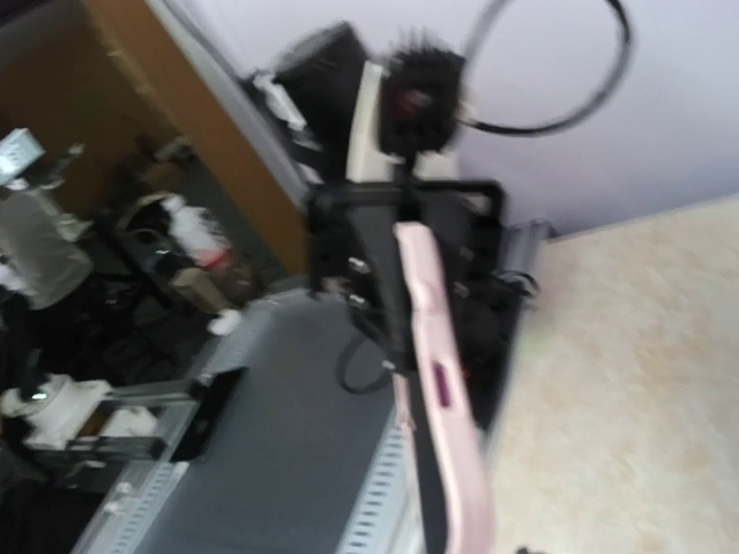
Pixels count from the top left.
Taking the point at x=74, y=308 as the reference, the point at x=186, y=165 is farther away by 2.87m.
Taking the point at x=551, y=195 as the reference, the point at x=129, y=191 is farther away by 4.50m.
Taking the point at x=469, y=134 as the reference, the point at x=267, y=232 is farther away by 1.14m.
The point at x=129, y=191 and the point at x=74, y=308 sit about 2.55m from each other.
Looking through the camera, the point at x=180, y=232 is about 0.97m away.
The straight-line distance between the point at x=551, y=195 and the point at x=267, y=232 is 1.25m.
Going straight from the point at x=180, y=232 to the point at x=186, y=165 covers 5.18m.
